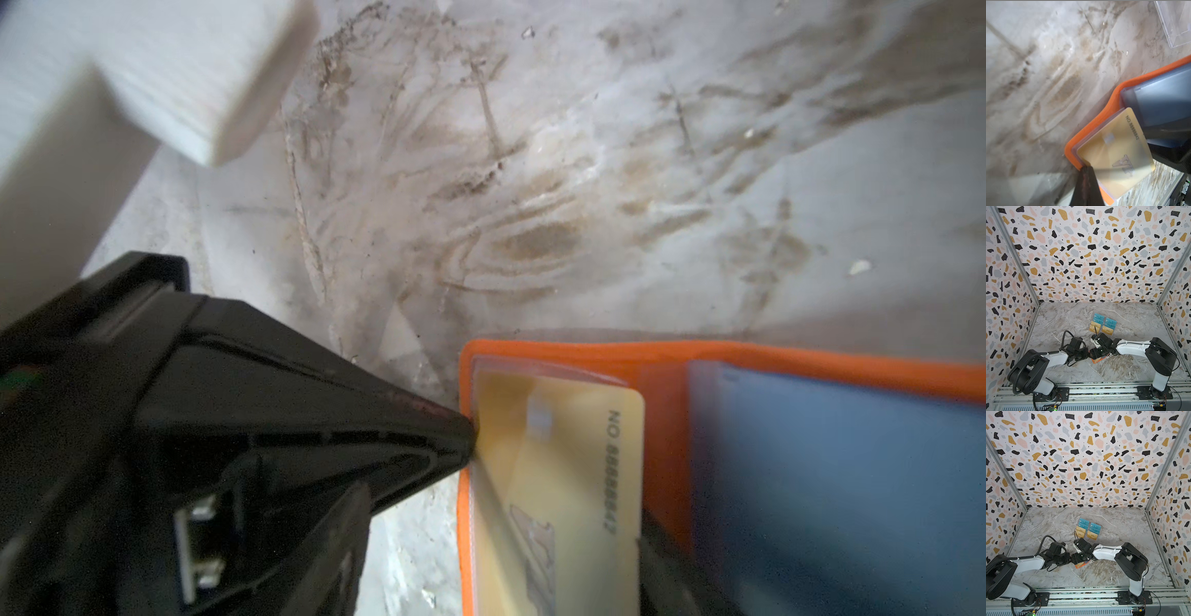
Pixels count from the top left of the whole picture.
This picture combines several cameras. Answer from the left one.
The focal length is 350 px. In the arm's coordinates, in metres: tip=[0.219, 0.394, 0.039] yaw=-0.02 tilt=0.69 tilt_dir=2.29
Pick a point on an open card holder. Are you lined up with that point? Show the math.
Open card holder: pixel (664, 453)
Where the gripper would land if it went straight down: (495, 490)
Gap right in the image ≈ 0.044 m
Gap up in the image ≈ 0.015 m
Image right, in the arm's axes = (cos(yaw), sin(yaw)) = (cos(-0.02), sin(-0.02)) = (1.000, -0.020)
Image up, in the arm's axes = (-sin(yaw), cos(yaw)) = (0.020, 1.000)
Move = gap right × image right + gap up × image up = 0.044 × (1.000, -0.020) + 0.015 × (0.020, 1.000) = (0.044, 0.014) m
Target = tip + move = (0.219, 0.394) + (0.044, 0.014) = (0.263, 0.408) m
Length of the move = √(0.044² + 0.014²) = 0.046 m
Lined up (within 0.02 m)? 0.046 ≥ 0.02, so no
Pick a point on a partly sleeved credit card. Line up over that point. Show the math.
Partly sleeved credit card: pixel (565, 469)
Where the gripper would land if it went straight down: (495, 490)
Gap right in the image ≈ 0.022 m
Gap up in the image ≈ 0.012 m
Image right, in the arm's axes = (cos(yaw), sin(yaw)) = (cos(-0.02), sin(-0.02)) = (1.000, -0.020)
Image up, in the arm's axes = (-sin(yaw), cos(yaw)) = (0.020, 1.000)
Move = gap right × image right + gap up × image up = 0.022 × (1.000, -0.020) + 0.012 × (0.020, 1.000) = (0.022, 0.012) m
Target = tip + move = (0.219, 0.394) + (0.022, 0.012) = (0.241, 0.406) m
Length of the move = √(0.022² + 0.012²) = 0.025 m
Lined up before the move (within 0.02 m)? 0.025 ≥ 0.02, so no
